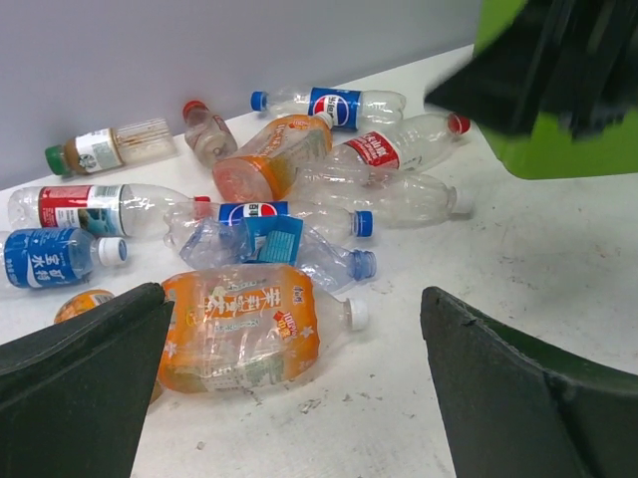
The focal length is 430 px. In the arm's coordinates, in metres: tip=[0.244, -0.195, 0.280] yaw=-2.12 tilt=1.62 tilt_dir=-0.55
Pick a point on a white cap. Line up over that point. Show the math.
White cap: at (111, 246)
Spot straight below the gripper: below the image
Offset right in the image ≈ -0.220 m
Offset up in the image ≈ 0.226 m
Image right, in the arm's axes = (cos(yaw), sin(yaw)) = (cos(-2.12), sin(-2.12)) = (-0.522, -0.853)
Image up, in the arm's axes = (-sin(yaw), cos(yaw)) = (0.853, -0.522)
Move = offset right × image right + offset up × image up = -0.220 × (-0.522, -0.853) + 0.226 × (0.853, -0.522) = (0.308, 0.070) m
New position = tip + move = (0.244, -0.195) + (0.308, 0.070) = (0.552, -0.125) m
Distance to move = √(0.308² + 0.070²) = 0.316 m
Already lined up (within 0.02 m)? 0.316 ≥ 0.02, so no
